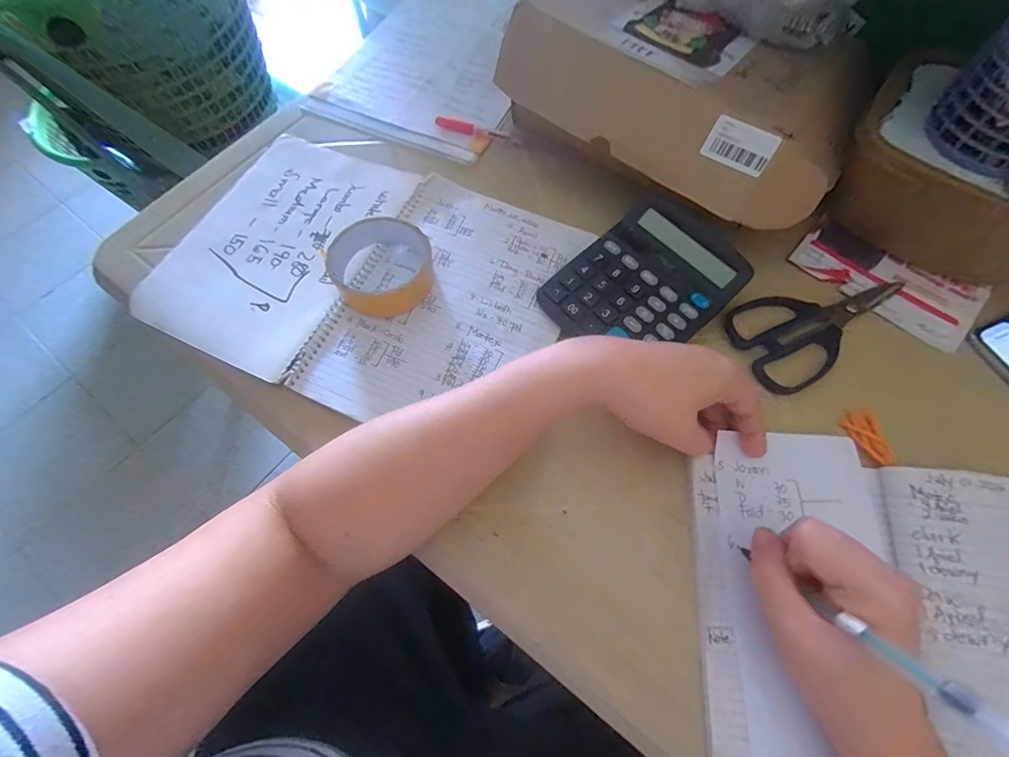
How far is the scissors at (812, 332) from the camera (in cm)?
37.5
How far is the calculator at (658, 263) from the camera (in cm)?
37.4
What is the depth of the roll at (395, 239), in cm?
38.5
